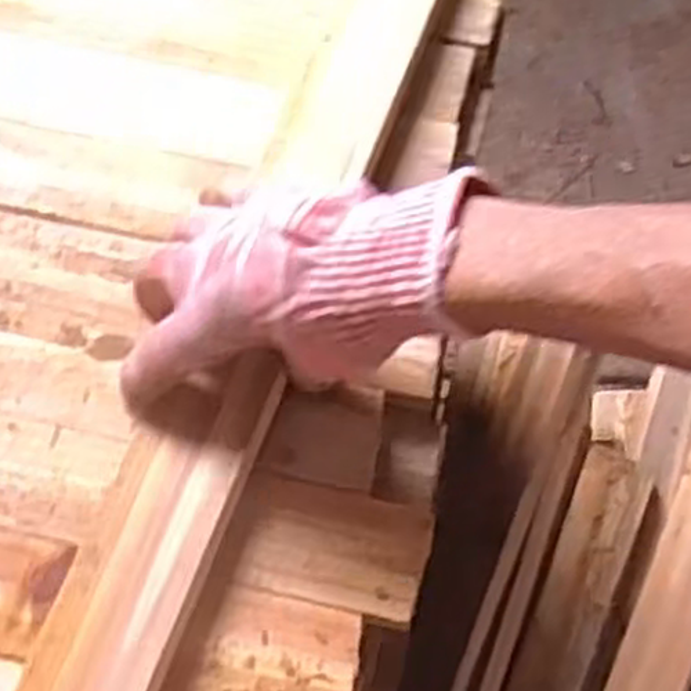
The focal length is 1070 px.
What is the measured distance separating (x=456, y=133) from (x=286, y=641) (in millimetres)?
276

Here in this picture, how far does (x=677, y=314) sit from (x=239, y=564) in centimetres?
23.0

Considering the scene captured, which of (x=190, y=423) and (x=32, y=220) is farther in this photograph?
(x=32, y=220)

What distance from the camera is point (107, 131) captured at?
55.8 centimetres

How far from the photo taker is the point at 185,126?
556mm

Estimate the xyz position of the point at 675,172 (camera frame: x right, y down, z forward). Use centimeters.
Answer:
(77.0, -40.4, 253.3)

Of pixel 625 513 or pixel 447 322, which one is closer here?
pixel 447 322

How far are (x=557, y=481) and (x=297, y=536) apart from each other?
1.196 ft

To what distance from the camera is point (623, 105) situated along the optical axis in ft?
8.830

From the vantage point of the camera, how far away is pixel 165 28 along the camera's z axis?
59.6 cm

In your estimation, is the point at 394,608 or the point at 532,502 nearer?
the point at 394,608

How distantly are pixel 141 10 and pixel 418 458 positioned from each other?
29.4 cm

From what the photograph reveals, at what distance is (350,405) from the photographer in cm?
50.5

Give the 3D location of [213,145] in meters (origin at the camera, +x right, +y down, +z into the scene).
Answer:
(-0.067, -0.101, 0.550)

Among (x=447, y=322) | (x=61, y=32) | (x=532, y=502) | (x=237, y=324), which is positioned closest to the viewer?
(x=447, y=322)

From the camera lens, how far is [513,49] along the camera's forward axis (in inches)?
107.31

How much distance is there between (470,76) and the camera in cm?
59.5

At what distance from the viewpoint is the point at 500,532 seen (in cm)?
76.8

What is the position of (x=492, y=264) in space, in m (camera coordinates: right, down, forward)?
(0.051, -0.028, 0.373)

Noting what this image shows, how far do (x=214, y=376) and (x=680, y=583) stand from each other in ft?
1.485

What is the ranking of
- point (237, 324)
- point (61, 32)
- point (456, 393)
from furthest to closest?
1. point (456, 393)
2. point (61, 32)
3. point (237, 324)

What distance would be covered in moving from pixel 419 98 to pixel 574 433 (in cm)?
32.8

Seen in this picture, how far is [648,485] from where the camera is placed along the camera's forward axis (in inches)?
31.57
